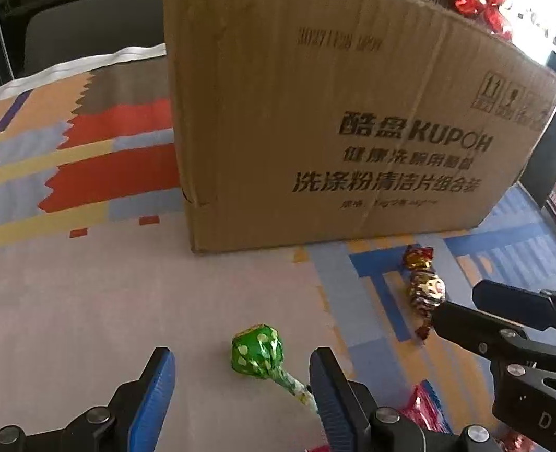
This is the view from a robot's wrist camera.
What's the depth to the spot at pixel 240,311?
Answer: ~16.5cm
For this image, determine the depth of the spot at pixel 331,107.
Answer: ~12.4cm
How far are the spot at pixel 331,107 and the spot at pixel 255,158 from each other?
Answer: ~3.9cm
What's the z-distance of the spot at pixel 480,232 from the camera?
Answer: ~24.0cm
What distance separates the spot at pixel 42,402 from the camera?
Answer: ~11.1cm
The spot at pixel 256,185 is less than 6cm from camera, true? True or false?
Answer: False
